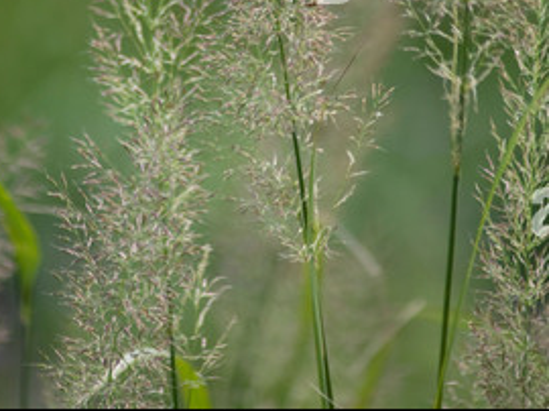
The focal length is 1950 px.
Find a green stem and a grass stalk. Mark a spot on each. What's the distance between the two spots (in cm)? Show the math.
Green stem: at (456, 192), depth ≈ 67.9 cm
Grass stalk: at (312, 251), depth ≈ 67.3 cm
Gap in the image plane ≈ 5.4 cm
Depth gap = 67.9 - 67.3 = 0.6 cm
Straight-line distance = √(gap in the image plane² + depth gap²) = √(5.4² + 0.6²) = 5.4 cm
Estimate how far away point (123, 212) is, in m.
0.681
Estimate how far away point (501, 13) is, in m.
0.707
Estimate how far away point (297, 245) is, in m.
0.685
